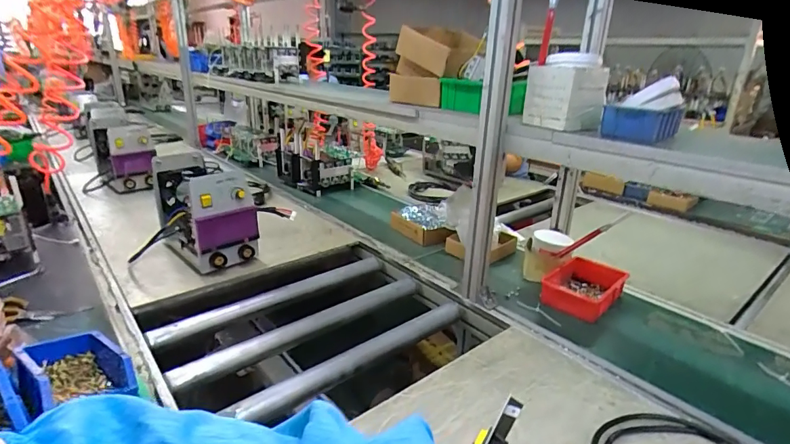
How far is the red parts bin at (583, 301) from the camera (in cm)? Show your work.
Endpoints: (546, 274), (613, 303)
Actual span ≈ 16.9 cm
Span in pixels = √((613 − 546)² + (303 − 274)²) = 73 px
Focal length ≈ 440 px
Distance = focal length × actual span / span in pixels = 440 × 16.9 / 73 = 101.9 cm
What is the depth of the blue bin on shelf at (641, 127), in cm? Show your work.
Endpoints: (600, 124), (680, 125)
Actual span ≈ 13.6 cm
Span in pixels = √((680 − 600)² + (125 − 124)²) = 80 px
Distance = focal length × actual span / span in pixels = 440 × 13.6 / 80 = 74.8 cm
